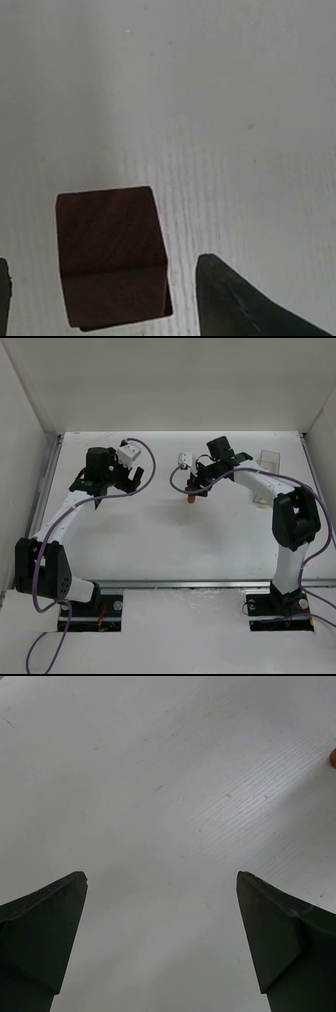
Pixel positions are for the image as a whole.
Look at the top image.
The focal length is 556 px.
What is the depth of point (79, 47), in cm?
23.7
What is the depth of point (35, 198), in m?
0.24
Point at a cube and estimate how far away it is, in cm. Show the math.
Location: (112, 255)
Edges: (107, 191), (119, 323)
Size in pixels = sqrt((119 - 107)^2 + (323 - 191)^2) = 133 px
Real size: about 4.0 cm
Depth = focal length * real size / size in pixels = 556 * 4.0 / 133 = 16.7 cm
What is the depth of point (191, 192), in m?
0.24
